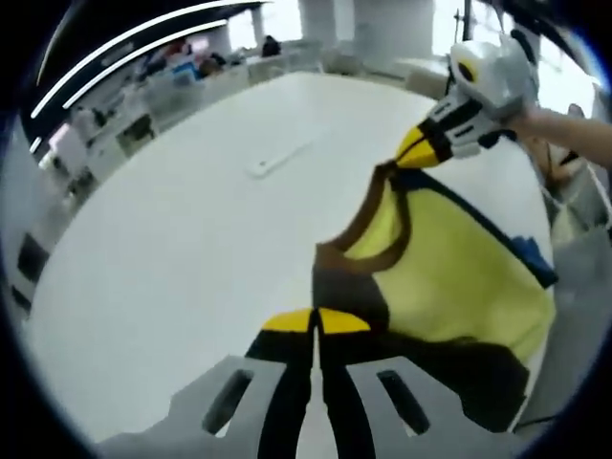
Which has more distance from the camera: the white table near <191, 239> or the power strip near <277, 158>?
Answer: the power strip
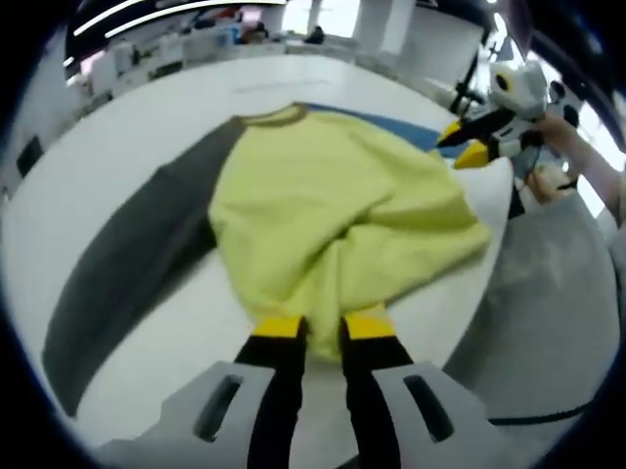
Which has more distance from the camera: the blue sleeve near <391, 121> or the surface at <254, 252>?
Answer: the blue sleeve near <391, 121>
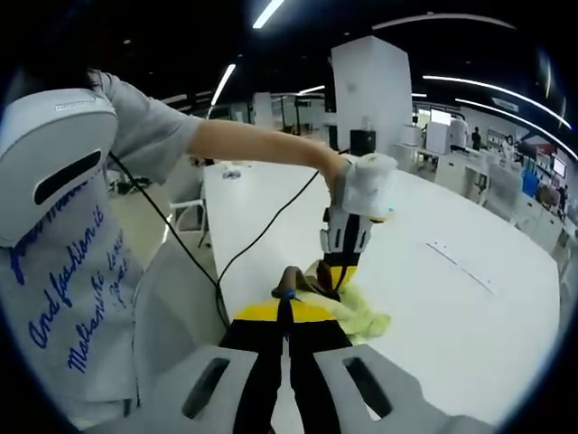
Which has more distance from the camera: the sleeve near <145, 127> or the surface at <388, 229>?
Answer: the surface at <388, 229>
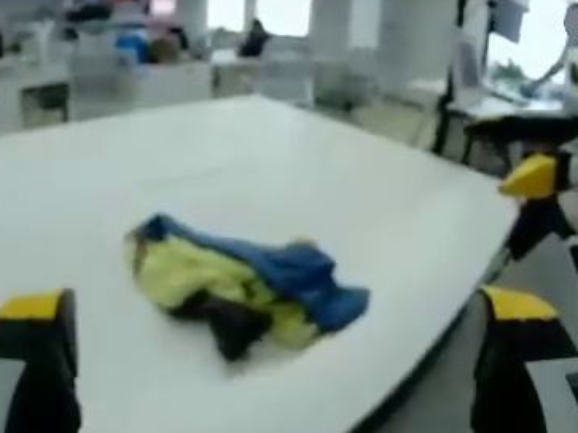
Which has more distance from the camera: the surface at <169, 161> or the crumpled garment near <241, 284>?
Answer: the surface at <169, 161>
